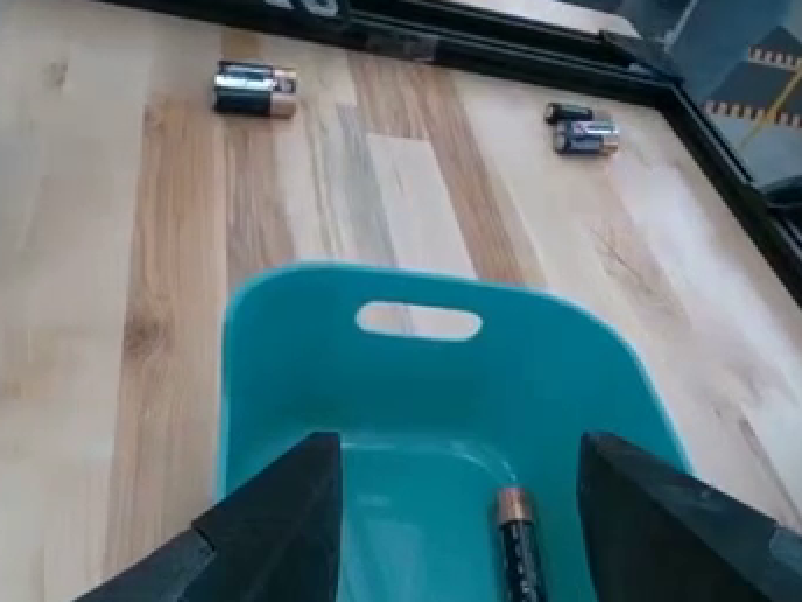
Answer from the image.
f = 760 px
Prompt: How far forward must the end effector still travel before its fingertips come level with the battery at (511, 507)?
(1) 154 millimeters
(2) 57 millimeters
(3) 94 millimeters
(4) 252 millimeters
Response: (1)

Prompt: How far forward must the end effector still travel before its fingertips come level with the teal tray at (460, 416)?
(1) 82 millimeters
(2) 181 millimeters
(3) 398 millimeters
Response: (2)

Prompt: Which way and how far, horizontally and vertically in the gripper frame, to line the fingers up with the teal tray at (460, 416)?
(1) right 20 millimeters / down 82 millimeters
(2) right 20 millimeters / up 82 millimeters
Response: (1)

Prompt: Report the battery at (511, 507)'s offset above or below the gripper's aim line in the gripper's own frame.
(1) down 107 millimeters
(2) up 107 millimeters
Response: (1)

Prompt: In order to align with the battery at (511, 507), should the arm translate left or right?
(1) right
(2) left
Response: (1)

